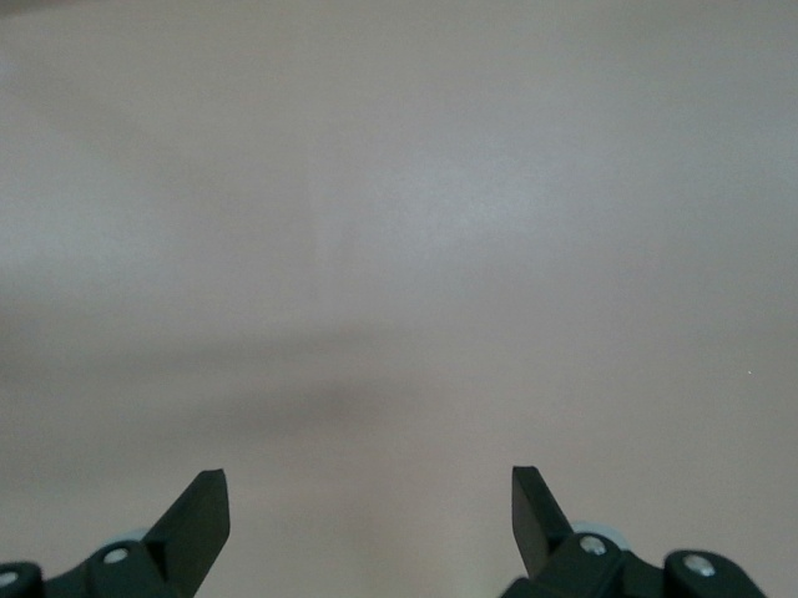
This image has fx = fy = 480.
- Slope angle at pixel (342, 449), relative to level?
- approx. 0 degrees
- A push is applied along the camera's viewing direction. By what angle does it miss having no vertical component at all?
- approx. 84 degrees
